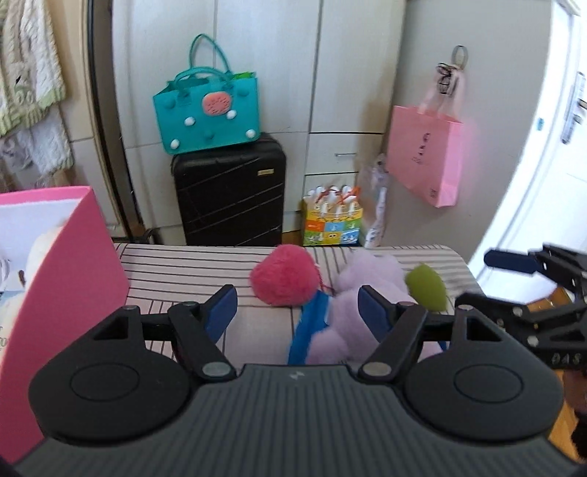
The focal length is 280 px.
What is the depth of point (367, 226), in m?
1.197
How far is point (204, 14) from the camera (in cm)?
63.3
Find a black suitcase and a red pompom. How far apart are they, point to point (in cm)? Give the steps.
Black suitcase: pixel (229, 189), depth ≈ 80.6 cm
Red pompom: pixel (286, 279), depth ≈ 21.7 cm
Difference across the image ≈ 24.6 cm
Depth difference = 80.6 - 21.7 = 58.9 cm
Straight-line distance = √(difference across the image² + depth difference²) = √(24.6² + 58.9²) = 63.8 cm
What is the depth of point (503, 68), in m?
0.457
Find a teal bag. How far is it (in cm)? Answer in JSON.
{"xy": [211, 111], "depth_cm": 67.6}
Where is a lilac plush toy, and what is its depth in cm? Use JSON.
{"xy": [347, 340], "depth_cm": 16.8}
